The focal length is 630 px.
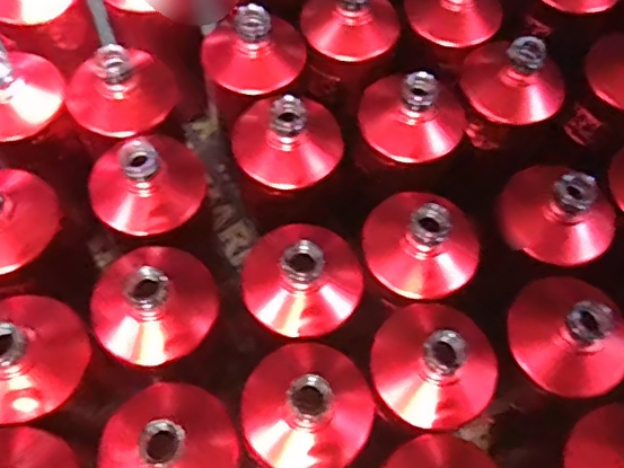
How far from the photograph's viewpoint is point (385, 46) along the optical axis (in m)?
0.53

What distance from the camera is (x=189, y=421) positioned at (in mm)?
397

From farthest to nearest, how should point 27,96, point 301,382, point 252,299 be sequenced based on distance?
point 27,96
point 252,299
point 301,382

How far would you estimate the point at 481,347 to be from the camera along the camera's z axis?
1.370 ft

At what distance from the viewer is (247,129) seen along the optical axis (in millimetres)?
474

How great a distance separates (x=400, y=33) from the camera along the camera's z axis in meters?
0.54

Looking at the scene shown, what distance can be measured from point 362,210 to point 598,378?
0.857 ft

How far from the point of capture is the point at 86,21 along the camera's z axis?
0.55 meters

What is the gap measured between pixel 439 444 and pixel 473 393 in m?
0.04

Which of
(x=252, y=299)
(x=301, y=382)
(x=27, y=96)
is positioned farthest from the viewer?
(x=27, y=96)

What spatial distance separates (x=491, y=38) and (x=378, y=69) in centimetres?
9.8

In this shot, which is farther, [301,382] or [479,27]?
[479,27]

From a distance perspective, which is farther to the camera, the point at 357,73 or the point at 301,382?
the point at 357,73

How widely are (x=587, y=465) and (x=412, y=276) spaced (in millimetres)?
160

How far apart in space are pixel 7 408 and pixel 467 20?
44.8 centimetres

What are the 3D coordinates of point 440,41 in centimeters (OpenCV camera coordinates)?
(10.7, -16.0, 52.3)

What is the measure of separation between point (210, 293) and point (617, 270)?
342 millimetres

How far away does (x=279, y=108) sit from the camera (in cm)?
45.0

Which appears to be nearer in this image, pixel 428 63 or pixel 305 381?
pixel 305 381

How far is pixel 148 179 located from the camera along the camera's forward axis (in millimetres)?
444

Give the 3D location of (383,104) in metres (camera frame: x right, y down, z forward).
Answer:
(0.057, -0.104, 0.509)

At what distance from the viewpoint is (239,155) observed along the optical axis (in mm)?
470

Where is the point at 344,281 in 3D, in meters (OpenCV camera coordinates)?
(0.023, 0.033, 0.437)
